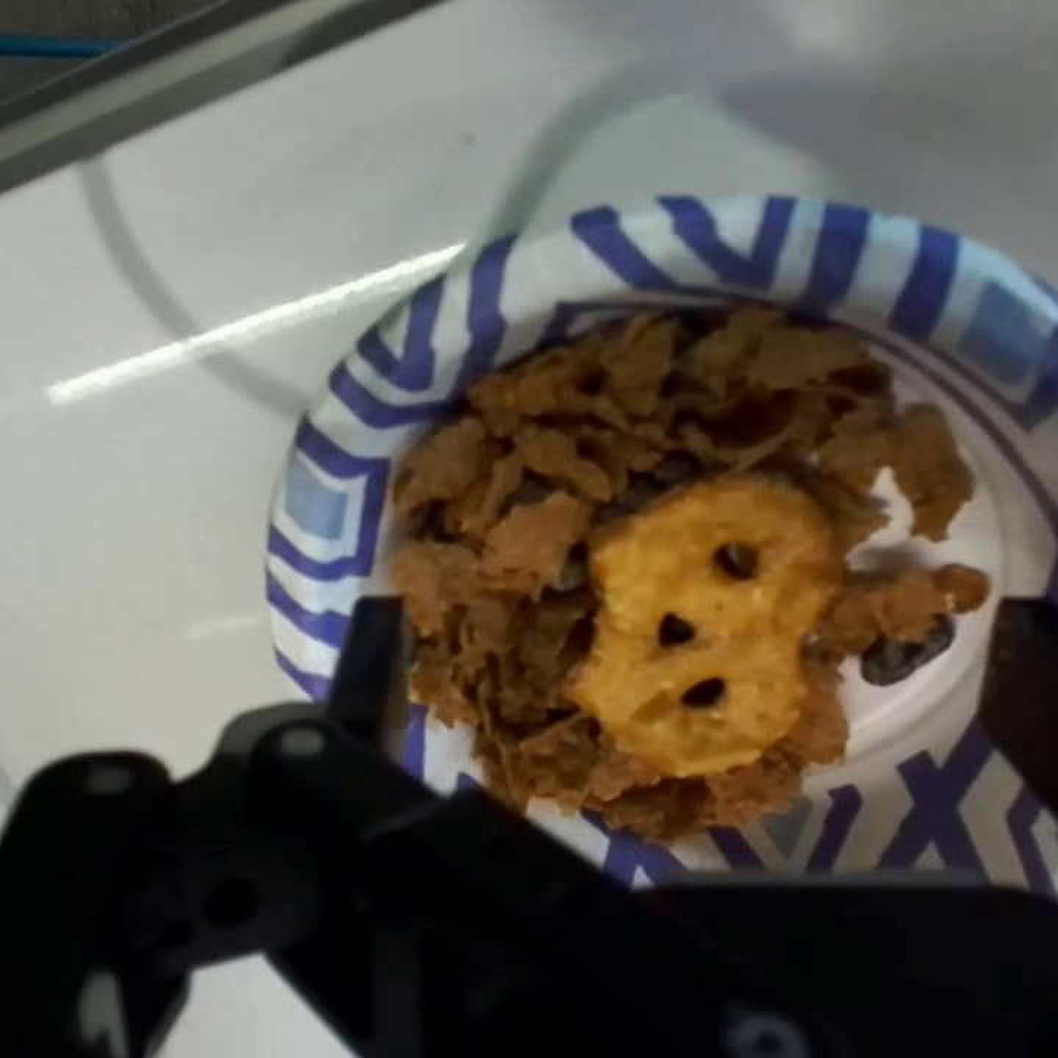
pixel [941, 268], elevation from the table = 4 centimetres
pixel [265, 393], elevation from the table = 0 centimetres
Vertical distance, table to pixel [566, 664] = 2 centimetres
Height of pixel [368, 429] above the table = 4 centimetres
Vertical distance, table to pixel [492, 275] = 4 centimetres
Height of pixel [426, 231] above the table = 0 centimetres
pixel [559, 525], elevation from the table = 2 centimetres
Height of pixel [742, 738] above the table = 2 centimetres
